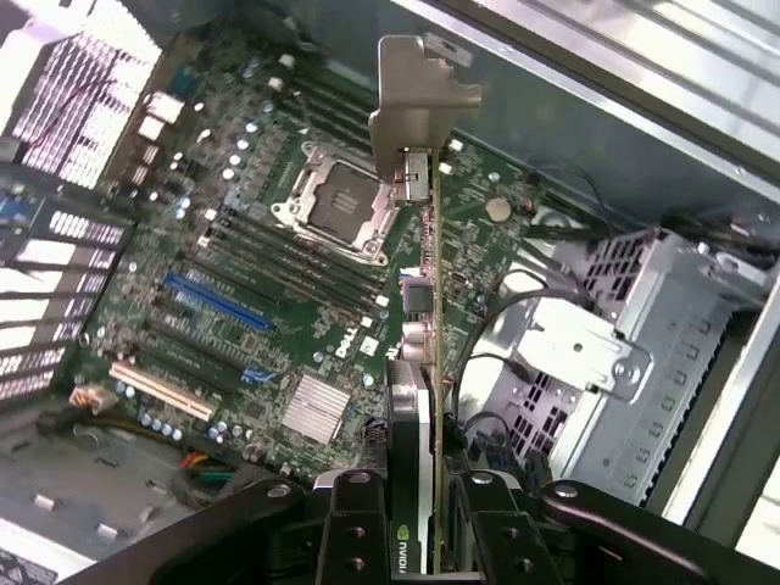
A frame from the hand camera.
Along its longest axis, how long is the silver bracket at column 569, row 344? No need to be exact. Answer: 84mm.
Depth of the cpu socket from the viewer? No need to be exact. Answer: 385mm.
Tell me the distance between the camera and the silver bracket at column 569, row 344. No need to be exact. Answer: 313mm.
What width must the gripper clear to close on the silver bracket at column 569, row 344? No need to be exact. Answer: 47mm.
